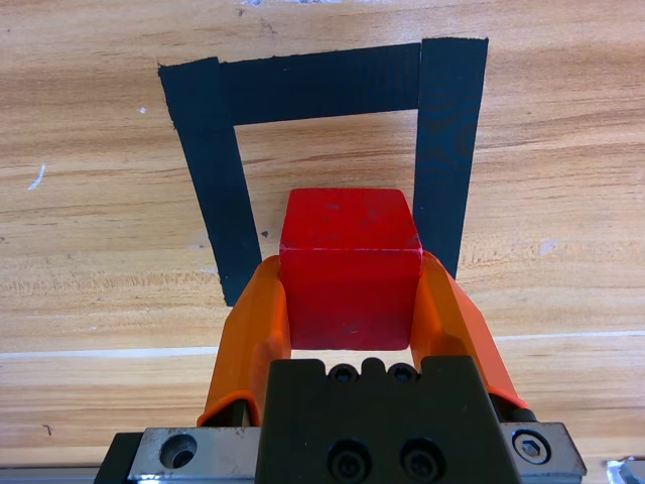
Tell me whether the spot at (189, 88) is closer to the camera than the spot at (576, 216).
yes
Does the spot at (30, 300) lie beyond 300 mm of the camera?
no
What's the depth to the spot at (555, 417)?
I'd say 225 mm.
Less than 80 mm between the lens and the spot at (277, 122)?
no
